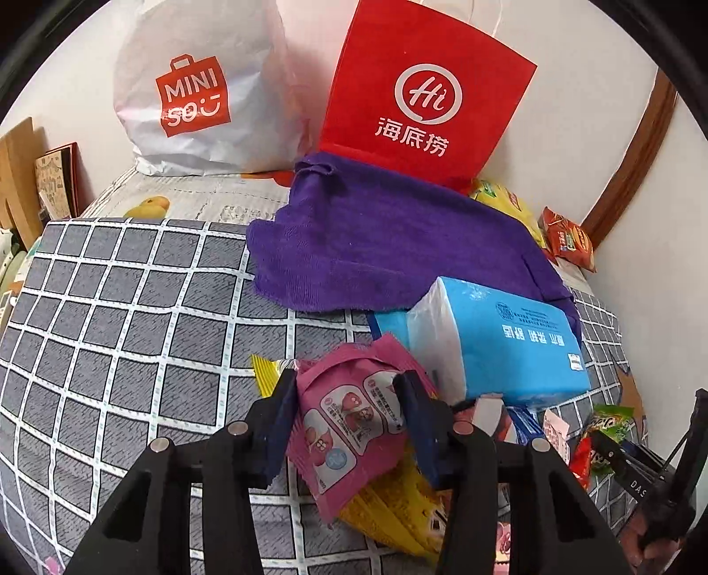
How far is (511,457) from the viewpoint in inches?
2.55

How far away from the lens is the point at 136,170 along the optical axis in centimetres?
25.8

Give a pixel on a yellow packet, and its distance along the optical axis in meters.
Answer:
(390,518), 0.093 meters

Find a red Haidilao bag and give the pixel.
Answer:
[425, 93]

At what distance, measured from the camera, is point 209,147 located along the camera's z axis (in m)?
0.248

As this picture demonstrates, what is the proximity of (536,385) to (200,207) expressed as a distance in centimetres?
33.4

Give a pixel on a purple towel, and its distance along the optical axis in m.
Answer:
(376, 239), 0.270 m

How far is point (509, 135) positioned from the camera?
1.206 ft

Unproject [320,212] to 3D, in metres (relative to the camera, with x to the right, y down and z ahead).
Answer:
(-0.027, -0.087, 0.239)

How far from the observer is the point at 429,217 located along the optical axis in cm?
33.2

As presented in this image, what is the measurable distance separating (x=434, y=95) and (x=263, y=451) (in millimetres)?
366

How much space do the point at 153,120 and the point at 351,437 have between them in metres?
0.370

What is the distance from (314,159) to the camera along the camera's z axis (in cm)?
28.1

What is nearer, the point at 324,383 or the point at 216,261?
the point at 324,383

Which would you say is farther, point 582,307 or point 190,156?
point 582,307

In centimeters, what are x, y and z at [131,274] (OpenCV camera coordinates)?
(-17.8, -2.7, 16.8)

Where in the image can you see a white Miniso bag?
(199,89)

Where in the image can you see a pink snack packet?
[350,425]

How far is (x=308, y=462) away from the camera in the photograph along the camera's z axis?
0.101m

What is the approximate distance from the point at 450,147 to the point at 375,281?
248 mm

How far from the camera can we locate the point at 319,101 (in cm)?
32.6

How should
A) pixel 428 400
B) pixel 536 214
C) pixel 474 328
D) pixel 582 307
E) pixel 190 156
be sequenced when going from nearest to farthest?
pixel 428 400, pixel 474 328, pixel 190 156, pixel 582 307, pixel 536 214

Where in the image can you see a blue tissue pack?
(496, 341)
